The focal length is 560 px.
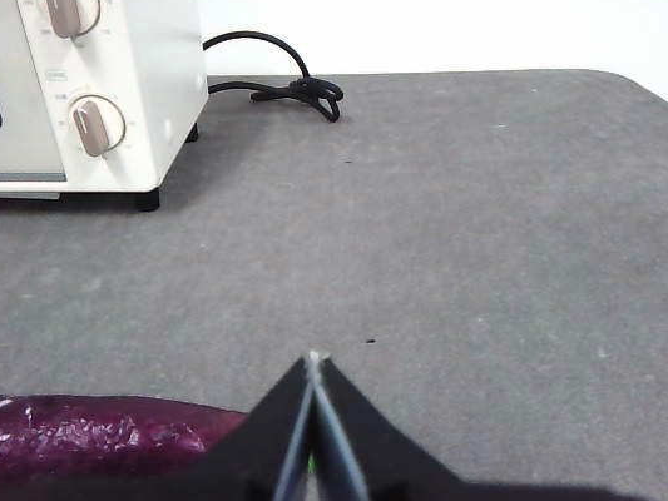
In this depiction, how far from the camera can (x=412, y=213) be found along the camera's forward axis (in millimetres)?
441

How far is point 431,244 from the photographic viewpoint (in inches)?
15.89

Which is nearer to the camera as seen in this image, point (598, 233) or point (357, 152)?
point (598, 233)

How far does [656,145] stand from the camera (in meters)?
0.555

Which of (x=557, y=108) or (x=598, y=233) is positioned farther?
(x=557, y=108)

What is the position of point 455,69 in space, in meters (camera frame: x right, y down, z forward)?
(0.163, -0.243, 0.770)

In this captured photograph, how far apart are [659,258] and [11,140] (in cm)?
44.9

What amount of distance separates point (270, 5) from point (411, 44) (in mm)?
189

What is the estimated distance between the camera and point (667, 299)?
35.2 cm

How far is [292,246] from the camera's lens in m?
0.400

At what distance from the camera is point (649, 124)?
1.983 feet

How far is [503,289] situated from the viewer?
1.179ft

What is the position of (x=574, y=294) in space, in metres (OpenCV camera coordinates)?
(0.149, 0.028, 0.355)

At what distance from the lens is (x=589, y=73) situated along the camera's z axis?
770 millimetres

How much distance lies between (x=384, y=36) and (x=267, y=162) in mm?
323

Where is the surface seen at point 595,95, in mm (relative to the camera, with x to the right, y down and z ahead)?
(309, -183, 684)

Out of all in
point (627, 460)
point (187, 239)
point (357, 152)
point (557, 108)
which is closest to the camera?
point (627, 460)

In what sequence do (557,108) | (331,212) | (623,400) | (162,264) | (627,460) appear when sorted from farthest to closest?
(557,108) > (331,212) > (162,264) > (623,400) > (627,460)

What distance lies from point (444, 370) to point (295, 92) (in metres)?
0.418

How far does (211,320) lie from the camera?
33.0cm

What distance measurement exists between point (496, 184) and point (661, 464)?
0.276 metres

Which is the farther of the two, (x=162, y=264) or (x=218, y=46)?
(x=218, y=46)

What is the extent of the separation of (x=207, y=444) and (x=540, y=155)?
0.427 meters
